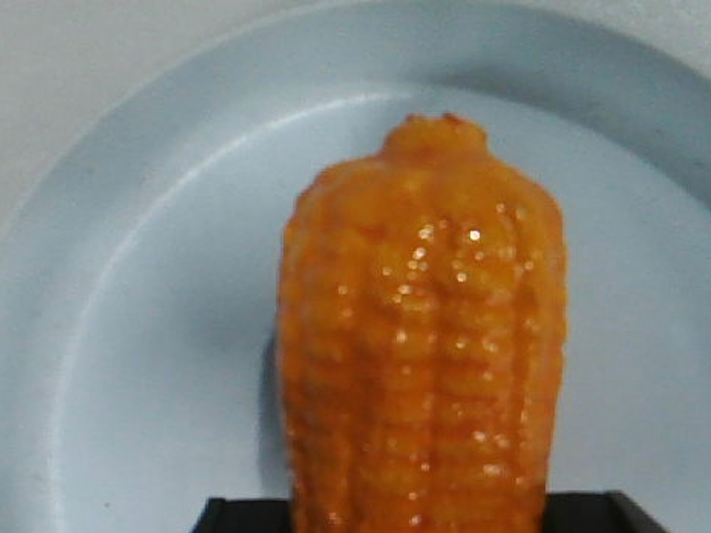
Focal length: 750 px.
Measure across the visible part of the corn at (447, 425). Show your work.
Real size ≈ 3.9 cm
Opposite edges: (285, 425), (552, 425)
Apparent size = 552 - 285 = 267 px
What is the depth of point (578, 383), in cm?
15.5
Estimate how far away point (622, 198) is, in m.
0.15
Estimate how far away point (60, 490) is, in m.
0.16
